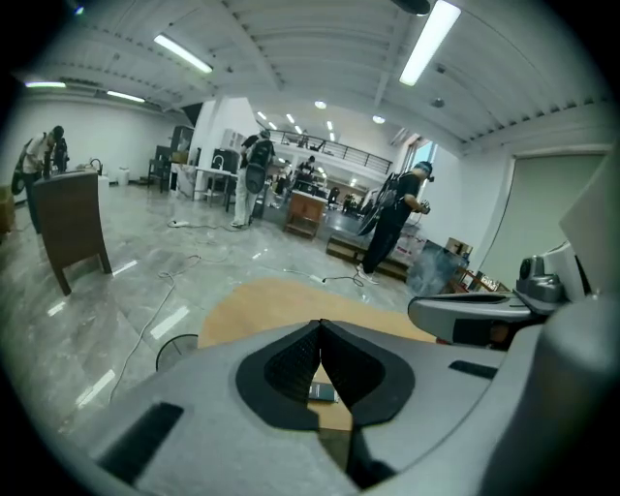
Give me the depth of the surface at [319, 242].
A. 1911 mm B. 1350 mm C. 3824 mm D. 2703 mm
D

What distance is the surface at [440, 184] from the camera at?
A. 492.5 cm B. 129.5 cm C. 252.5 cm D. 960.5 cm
C

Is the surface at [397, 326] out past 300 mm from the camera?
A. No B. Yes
B

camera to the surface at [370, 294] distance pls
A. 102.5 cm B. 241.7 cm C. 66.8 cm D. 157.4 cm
D

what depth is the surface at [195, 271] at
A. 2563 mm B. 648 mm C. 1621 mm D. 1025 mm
D

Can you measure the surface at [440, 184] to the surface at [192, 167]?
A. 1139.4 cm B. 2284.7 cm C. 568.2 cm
C

